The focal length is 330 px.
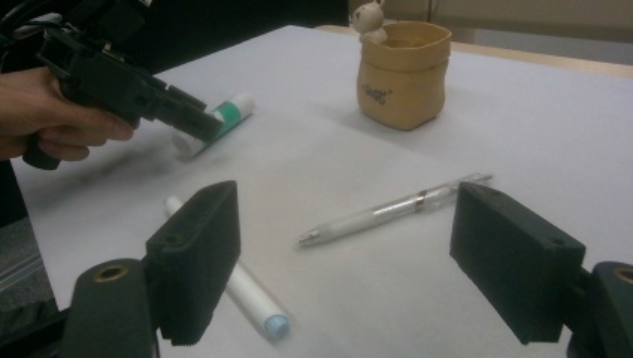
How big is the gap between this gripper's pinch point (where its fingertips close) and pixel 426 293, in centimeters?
10.0

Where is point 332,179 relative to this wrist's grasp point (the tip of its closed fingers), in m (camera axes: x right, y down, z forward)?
(0.004, -0.006, 0.150)

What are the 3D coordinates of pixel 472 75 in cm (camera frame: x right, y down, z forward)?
(18.6, -12.3, 38.4)

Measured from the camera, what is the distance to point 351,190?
0.821ft

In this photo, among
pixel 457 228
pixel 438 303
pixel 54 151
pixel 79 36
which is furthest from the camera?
pixel 54 151

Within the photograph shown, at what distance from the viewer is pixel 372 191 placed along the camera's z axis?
246 mm

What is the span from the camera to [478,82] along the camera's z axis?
1.209 feet

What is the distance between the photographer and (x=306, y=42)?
1.820 ft

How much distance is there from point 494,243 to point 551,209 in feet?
0.556

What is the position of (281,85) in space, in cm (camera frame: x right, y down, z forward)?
(-4.5, -12.2, 42.4)

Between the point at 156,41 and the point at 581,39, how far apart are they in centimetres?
171.2

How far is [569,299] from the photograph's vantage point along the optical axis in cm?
6.9

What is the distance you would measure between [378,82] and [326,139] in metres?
0.070

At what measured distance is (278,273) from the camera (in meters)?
0.198

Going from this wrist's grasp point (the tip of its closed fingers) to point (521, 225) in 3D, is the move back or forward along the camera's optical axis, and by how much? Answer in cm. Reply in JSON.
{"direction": "back", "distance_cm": 3.7}

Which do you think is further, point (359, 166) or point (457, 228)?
point (359, 166)

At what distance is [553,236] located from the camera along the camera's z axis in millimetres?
71

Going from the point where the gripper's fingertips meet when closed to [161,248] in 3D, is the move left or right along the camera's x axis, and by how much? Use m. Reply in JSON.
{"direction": "left", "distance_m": 0.040}

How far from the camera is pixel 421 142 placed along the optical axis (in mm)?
289

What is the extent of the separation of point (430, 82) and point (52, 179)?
36.2cm

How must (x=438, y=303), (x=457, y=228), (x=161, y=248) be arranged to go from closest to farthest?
(x=161, y=248) → (x=457, y=228) → (x=438, y=303)

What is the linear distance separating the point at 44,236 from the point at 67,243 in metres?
0.027

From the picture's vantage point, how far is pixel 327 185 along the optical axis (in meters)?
0.258

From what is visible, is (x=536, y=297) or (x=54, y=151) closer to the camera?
(x=536, y=297)

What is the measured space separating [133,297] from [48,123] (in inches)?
10.32

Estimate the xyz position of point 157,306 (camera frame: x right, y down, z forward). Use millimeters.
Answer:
(-33, 27, 67)

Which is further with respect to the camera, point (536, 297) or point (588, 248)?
point (588, 248)
